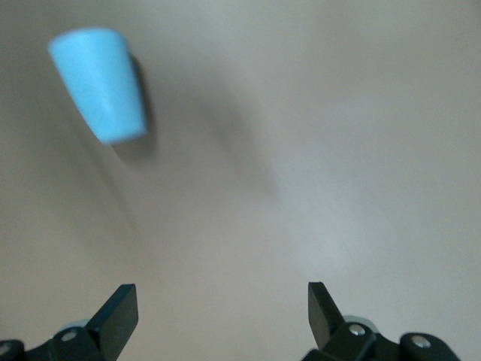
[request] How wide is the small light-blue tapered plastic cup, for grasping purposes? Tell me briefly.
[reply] Best guess: 70 mm.
